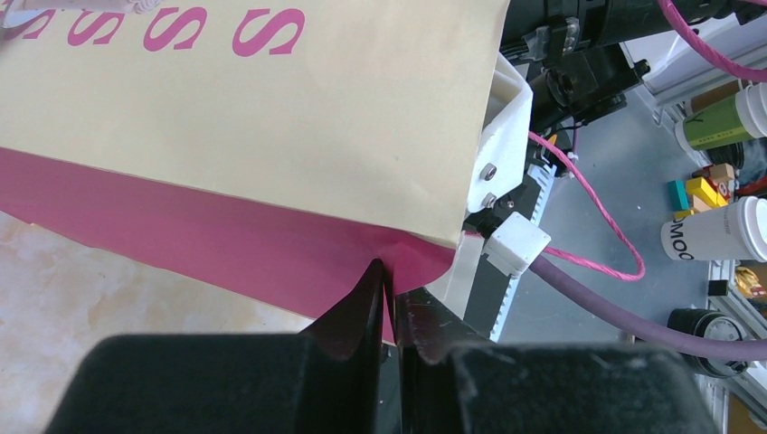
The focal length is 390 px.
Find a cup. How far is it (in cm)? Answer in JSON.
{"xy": [731, 122], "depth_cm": 64.1}
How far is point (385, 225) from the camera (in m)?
0.10
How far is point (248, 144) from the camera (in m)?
0.12
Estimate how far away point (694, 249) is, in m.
0.57
